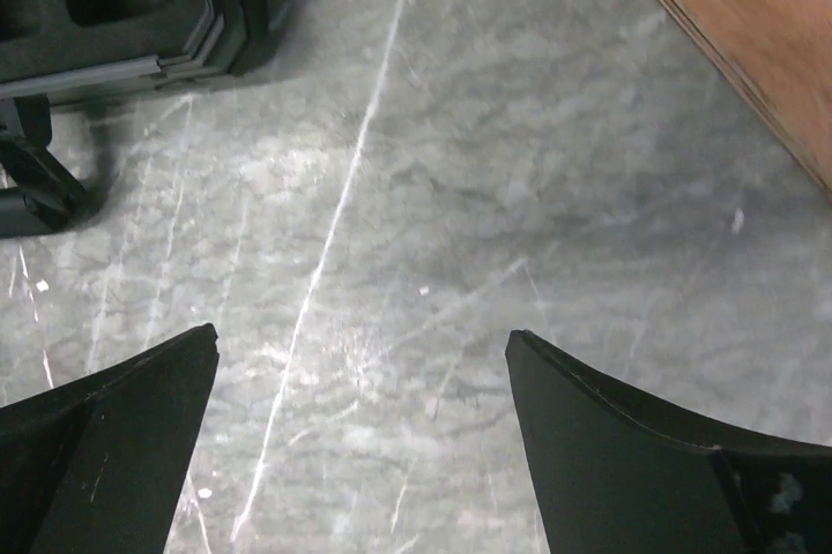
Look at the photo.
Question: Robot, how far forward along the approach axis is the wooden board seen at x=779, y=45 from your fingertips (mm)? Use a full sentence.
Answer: Along the tool axis, the wooden board seen at x=779, y=45 sits beyond the tool tip by 90 mm.

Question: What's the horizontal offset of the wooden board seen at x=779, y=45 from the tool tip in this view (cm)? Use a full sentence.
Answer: Taken left-right from the claw, the wooden board seen at x=779, y=45 is located 14.4 cm to the right.

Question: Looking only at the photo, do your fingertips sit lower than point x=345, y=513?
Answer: No.

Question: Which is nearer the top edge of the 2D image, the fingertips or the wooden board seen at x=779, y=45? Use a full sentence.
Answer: The wooden board seen at x=779, y=45 is nearer the top of the 2D image than the fingertips.

